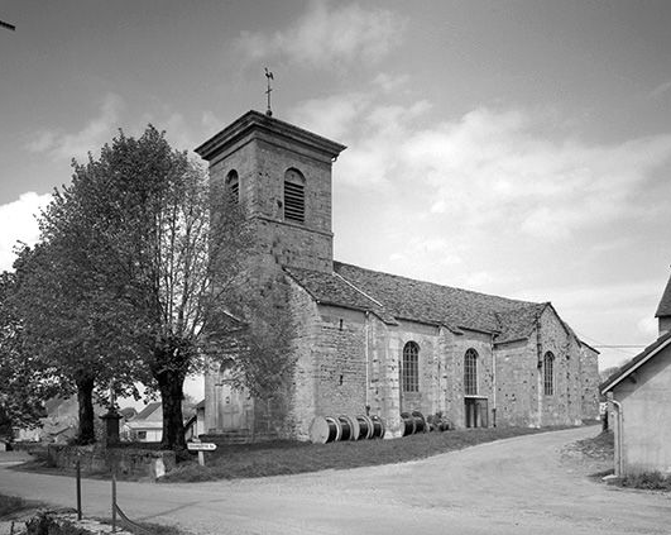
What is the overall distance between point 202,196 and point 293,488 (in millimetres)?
11252

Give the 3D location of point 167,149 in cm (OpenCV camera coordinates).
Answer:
(-603, -421, 2416)

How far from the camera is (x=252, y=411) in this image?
32454 millimetres

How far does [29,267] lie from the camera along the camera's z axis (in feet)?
89.1

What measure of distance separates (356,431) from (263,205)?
1242cm

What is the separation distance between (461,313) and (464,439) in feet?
46.3

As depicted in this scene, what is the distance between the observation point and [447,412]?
38117mm

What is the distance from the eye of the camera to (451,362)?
126 ft

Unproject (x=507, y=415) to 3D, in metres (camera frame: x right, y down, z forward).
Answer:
(10.84, 9.32, 41.83)

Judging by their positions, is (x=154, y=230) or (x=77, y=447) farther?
(x=77, y=447)

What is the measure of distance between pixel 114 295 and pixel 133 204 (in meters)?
3.32

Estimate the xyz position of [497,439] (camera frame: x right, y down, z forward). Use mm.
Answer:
(7811, 8300, 32007)

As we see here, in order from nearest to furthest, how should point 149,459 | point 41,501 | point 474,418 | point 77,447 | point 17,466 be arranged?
1. point 41,501
2. point 149,459
3. point 77,447
4. point 17,466
5. point 474,418

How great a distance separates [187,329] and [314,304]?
1027 centimetres

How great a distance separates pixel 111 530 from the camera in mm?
8876

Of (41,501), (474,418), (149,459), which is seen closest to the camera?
(41,501)

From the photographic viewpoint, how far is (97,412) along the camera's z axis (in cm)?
7919

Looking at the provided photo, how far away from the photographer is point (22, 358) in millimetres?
32391

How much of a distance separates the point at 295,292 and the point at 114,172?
12.8m

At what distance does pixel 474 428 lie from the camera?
40126 millimetres

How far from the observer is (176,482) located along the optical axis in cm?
2016

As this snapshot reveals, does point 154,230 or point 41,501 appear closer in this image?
point 41,501

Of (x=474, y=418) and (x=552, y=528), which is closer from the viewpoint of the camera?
(x=552, y=528)
